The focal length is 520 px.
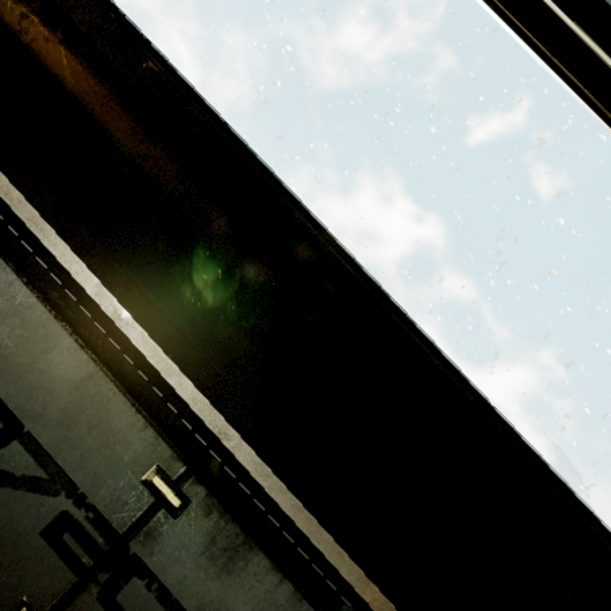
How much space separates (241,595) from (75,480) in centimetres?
49

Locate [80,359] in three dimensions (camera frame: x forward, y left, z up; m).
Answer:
(1.34, 0.59, -0.13)

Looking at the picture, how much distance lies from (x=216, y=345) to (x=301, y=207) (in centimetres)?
42

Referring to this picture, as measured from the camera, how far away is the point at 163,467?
1347mm

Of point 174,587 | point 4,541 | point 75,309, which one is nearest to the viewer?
point 4,541

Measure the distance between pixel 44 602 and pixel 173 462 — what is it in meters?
0.39

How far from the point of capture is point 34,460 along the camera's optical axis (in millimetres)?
1241

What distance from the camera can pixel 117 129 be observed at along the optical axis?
1250 mm

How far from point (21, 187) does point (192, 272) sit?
1.73 ft

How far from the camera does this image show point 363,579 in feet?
4.61

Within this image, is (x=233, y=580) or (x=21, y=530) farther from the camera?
(x=233, y=580)

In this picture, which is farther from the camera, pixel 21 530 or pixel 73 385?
pixel 73 385

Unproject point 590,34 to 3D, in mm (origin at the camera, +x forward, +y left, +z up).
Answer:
(1022, -567, 546)

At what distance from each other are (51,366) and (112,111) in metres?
0.66

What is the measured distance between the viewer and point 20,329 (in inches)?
51.4

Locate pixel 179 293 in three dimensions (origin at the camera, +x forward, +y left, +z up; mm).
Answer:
(1320, 327, 38)

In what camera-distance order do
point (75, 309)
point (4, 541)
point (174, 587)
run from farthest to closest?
point (75, 309) > point (174, 587) > point (4, 541)

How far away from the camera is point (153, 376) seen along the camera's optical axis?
1387 millimetres

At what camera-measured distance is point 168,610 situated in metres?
1.27

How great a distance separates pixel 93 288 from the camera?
1.36 m

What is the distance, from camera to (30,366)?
4.24 ft

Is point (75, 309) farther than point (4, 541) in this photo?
Yes

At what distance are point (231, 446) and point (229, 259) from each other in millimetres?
493
